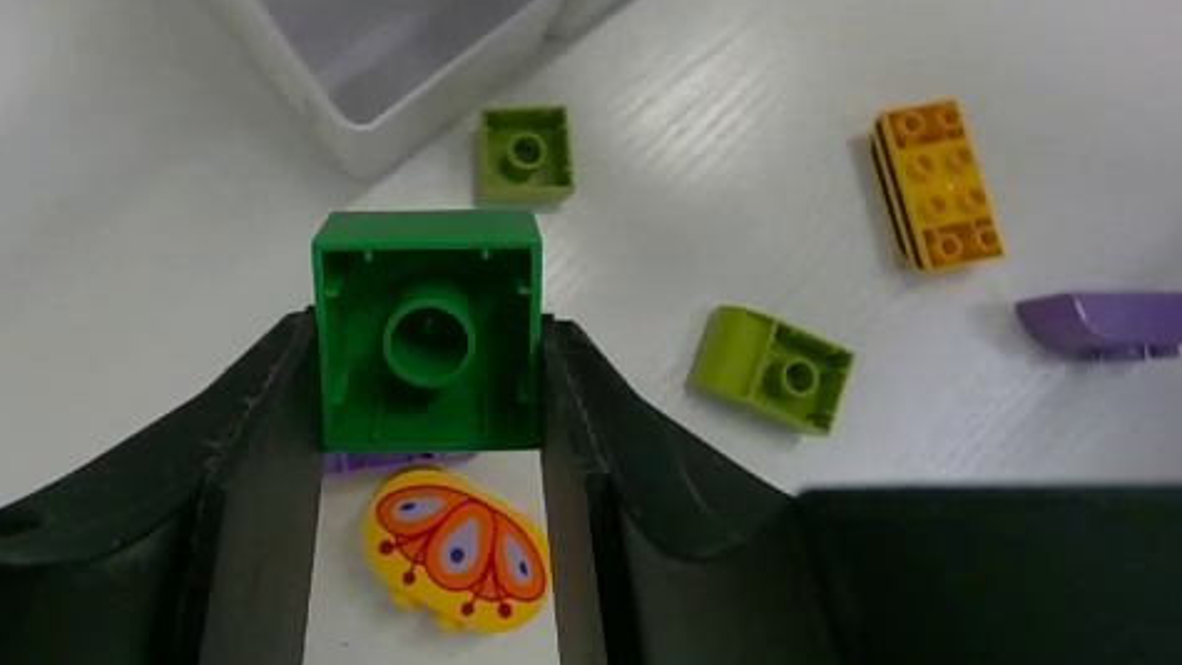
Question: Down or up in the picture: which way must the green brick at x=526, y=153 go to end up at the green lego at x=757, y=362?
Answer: down

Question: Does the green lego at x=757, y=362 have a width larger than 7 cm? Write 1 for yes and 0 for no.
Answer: 0

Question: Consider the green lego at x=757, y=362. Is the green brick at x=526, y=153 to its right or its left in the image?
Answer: left

